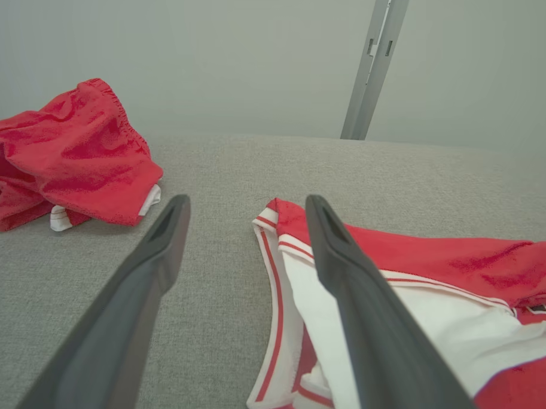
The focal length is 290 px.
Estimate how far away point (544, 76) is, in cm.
72.6
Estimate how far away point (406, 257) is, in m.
0.23
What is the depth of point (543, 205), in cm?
34.0
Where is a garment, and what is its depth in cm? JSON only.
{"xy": [63, 157], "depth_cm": 23.9}
